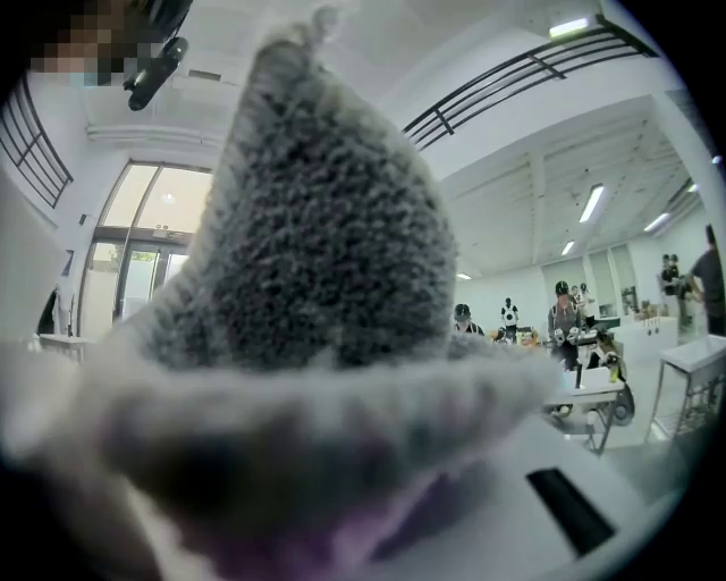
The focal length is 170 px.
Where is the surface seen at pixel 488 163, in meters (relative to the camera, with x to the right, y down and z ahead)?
(1.079, -1.051, 1.037)

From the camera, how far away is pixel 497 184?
145.2 centimetres

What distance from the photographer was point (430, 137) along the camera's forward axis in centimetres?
148.0

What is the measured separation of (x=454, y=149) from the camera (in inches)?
44.65

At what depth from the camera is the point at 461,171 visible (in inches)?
45.88

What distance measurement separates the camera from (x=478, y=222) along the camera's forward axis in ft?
7.16

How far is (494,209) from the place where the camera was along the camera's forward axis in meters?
1.85

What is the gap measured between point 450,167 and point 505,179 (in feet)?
2.83

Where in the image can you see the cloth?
(330, 285)

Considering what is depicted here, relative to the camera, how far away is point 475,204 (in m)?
1.84

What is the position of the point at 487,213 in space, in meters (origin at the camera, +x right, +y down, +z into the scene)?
(1.793, -1.063, 1.961)

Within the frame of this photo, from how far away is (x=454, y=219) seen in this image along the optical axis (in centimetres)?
218.9
